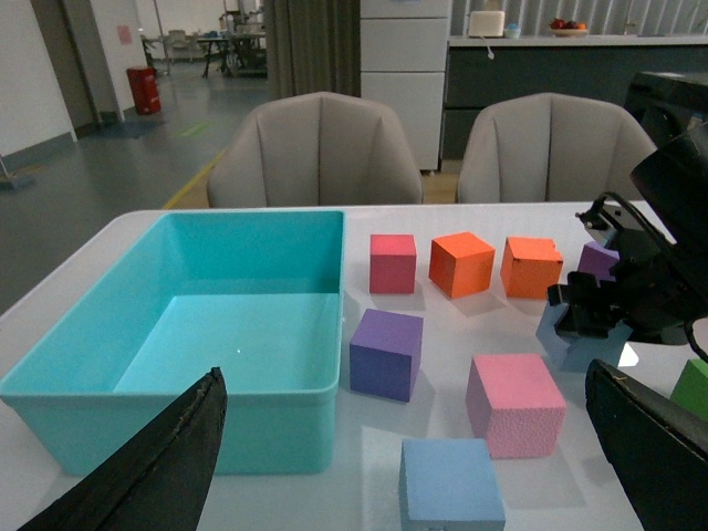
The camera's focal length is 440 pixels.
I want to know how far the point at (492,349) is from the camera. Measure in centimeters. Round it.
The point at (492,349) lies at roughly 49 cm from the camera.
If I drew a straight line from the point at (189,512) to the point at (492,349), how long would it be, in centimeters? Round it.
Between the point at (189,512) and the point at (492,349), the distance is 45 cm.
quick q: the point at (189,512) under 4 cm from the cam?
No.
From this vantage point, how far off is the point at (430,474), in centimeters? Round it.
The point at (430,474) has a depth from the camera of 29 cm.
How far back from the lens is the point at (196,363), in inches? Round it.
The point at (196,363) is at a depth of 19 in.
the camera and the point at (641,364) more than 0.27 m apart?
Yes.
